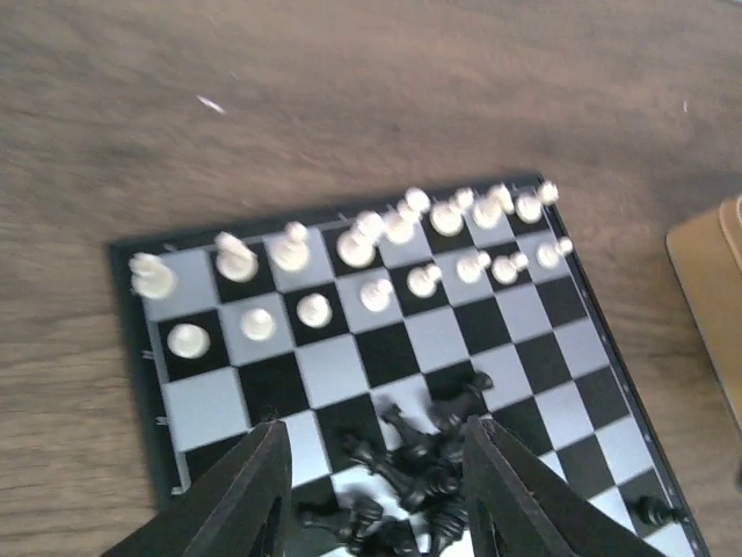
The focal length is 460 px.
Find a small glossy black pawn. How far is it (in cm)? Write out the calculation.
Pixel: (653, 511)
Edge pixels: (636, 502), (674, 522)
Size in the image = √((674 - 636)² + (522 - 502)²) = 43 px
Actual size ≈ 2.5 cm
Depth = focal length · actual size / size in the image = 460 · 2.5 / 43 = 26.7 cm
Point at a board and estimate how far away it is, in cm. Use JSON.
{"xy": [537, 333], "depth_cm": 28.1}
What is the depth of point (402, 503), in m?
0.213
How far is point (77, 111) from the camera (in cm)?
26.0
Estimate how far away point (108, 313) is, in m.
0.231
